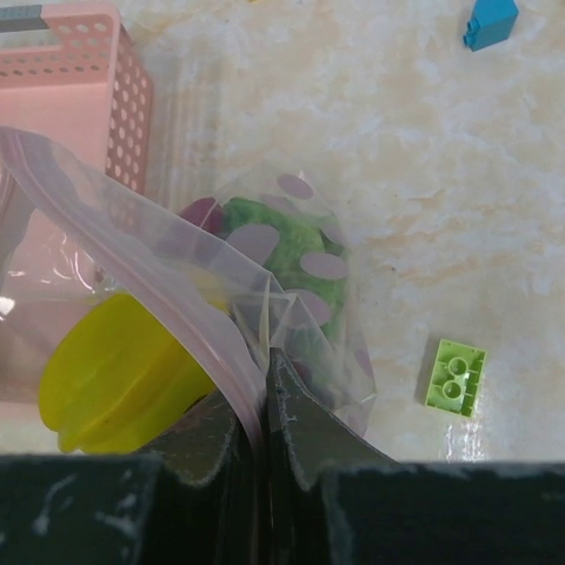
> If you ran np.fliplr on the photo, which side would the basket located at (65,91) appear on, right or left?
Right
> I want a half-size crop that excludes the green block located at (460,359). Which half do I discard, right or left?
Right
